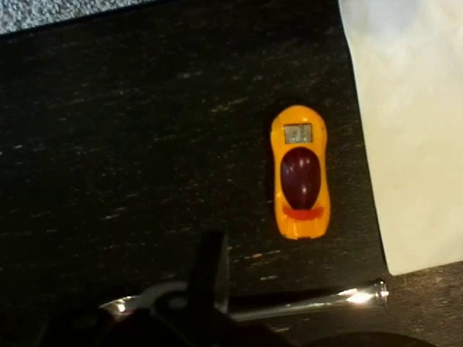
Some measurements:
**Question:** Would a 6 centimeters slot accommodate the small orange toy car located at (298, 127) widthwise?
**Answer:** Yes.

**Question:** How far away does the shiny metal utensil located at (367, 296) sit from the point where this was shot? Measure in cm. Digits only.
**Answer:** 31.8

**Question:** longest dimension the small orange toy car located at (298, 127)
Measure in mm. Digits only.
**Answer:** 72

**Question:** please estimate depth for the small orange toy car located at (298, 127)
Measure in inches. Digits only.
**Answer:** 10.9

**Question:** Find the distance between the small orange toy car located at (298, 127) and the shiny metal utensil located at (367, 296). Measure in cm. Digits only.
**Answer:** 11.6

